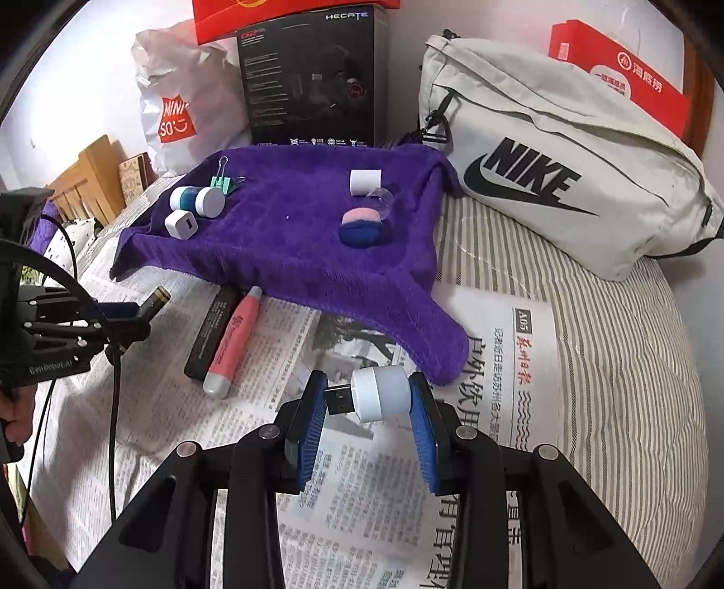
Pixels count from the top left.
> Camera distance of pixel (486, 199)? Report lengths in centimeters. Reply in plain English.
From the viewpoint of this photo, pixel (486, 199) is 26.7 cm away.
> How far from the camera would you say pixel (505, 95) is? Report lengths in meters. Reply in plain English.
Along the camera's viewing axis, pixel (505, 95) is 0.196 m out.
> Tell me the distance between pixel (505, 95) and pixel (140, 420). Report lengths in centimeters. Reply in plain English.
The direct distance between pixel (505, 95) and pixel (140, 420) works out to 42.8 cm.
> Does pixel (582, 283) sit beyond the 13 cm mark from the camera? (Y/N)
Y
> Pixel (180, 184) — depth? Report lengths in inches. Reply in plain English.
Relative to the camera, pixel (180, 184) sits at a depth of 11.2 in.
